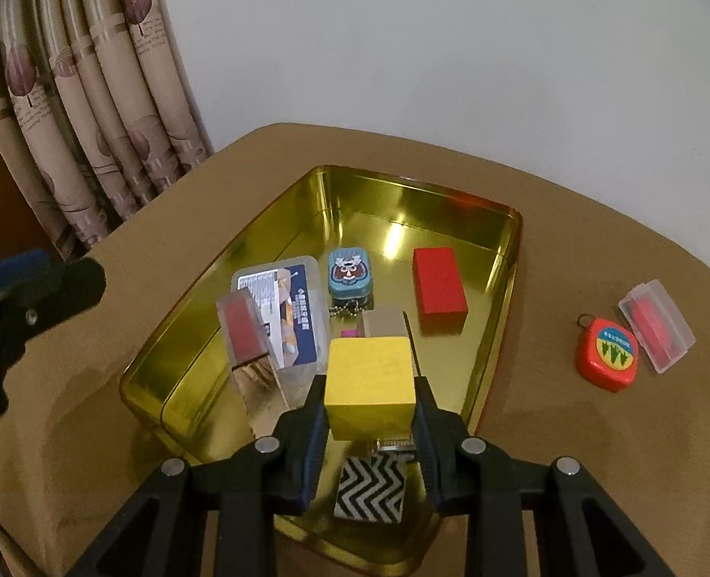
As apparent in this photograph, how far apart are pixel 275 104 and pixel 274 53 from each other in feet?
0.324

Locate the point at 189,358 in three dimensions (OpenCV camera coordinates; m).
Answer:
(-0.111, 0.046, 0.191)

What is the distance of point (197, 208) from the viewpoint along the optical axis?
31.3 centimetres

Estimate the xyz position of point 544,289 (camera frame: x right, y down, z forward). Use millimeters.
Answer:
(140, 1, 209)

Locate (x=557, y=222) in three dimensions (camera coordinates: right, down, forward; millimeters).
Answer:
(194, -64, 259)

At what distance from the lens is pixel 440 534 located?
11.6cm

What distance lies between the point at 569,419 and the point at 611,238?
0.204 metres

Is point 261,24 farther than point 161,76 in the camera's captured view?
No

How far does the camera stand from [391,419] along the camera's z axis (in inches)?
3.97

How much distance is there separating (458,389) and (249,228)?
17.6cm

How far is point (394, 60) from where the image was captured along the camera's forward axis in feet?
1.048

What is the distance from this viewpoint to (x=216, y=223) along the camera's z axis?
0.946 ft

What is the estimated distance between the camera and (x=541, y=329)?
0.613 ft

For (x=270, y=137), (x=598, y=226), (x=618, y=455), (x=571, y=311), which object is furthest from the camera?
(x=270, y=137)

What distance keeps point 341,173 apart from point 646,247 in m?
0.319

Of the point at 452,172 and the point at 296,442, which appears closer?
the point at 296,442

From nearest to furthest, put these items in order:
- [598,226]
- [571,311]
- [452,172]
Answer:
[571,311], [598,226], [452,172]

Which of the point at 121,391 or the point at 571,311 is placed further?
the point at 571,311

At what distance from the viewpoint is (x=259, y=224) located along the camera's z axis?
8.94 inches

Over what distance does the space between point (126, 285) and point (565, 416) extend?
347 millimetres

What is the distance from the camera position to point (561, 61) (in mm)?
209

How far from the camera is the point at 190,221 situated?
0.294 meters

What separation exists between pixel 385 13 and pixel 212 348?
0.395 m
